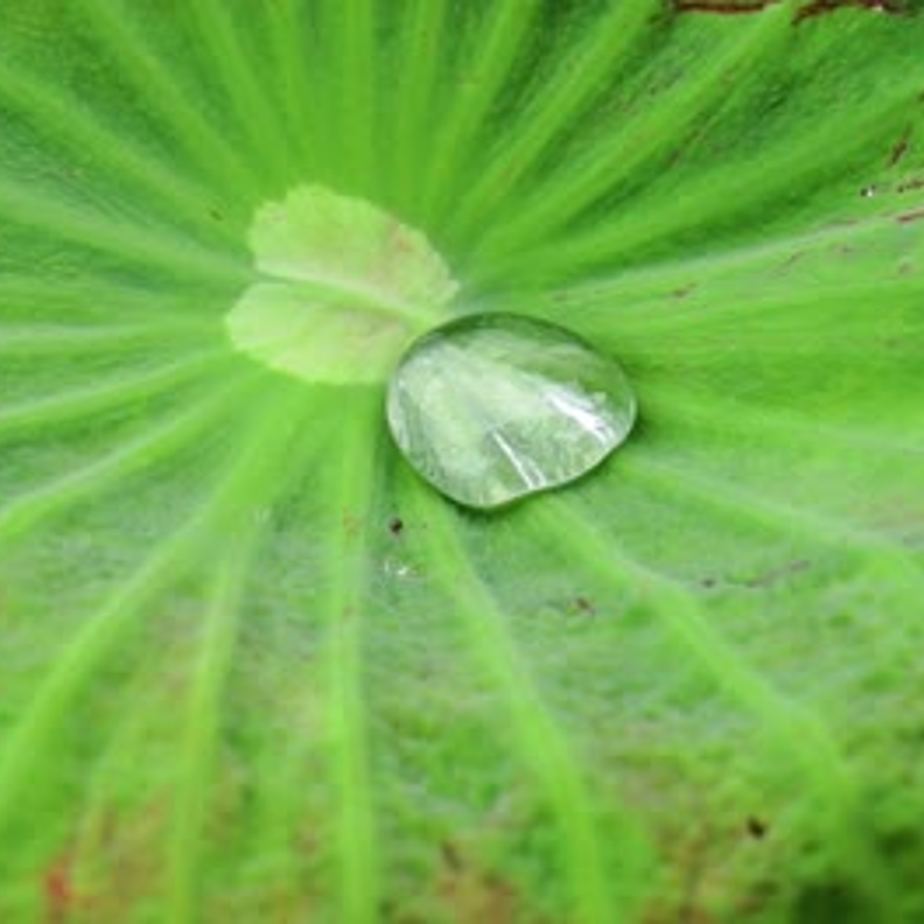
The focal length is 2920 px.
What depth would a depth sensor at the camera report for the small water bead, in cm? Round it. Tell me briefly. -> Roughly 23 centimeters from the viewpoint.
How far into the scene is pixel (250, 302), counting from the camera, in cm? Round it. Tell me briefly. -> Around 24 centimeters.
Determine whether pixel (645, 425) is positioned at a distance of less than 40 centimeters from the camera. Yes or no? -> yes
